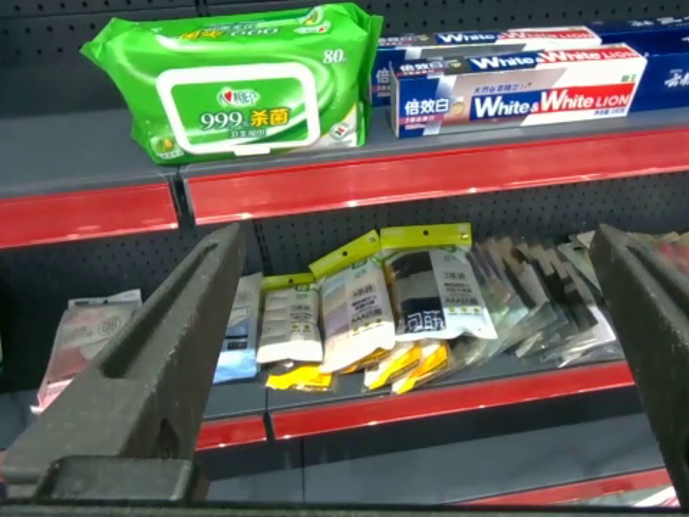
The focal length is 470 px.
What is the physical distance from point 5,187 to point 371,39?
0.325 meters

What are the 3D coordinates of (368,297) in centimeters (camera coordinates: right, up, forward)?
(3.6, -6.1, 72.4)

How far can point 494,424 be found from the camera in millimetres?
1009

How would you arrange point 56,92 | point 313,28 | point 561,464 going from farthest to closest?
point 561,464 > point 56,92 > point 313,28

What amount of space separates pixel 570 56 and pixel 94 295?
0.838 metres

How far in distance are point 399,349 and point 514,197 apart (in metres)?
0.372

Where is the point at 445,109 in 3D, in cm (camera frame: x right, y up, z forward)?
(8.9, 13.1, 41.1)

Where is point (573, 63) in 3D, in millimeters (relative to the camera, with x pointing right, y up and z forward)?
(199, 170, 399)

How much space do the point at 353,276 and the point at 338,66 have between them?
0.432 m

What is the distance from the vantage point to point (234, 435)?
2.302 ft

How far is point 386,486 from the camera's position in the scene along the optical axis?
946mm

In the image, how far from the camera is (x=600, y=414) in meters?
1.003

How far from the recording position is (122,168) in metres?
0.420

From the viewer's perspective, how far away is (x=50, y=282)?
85.9 centimetres

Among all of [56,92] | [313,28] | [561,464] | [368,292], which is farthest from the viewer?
[561,464]

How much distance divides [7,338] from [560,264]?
0.947 m

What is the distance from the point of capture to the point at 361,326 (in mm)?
695

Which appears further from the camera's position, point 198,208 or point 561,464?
point 561,464

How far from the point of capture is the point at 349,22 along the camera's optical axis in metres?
0.349

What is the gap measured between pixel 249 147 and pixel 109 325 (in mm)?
504

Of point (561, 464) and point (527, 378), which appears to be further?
point (561, 464)

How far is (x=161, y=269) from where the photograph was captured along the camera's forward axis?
85.3 centimetres

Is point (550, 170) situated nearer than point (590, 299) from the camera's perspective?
Yes
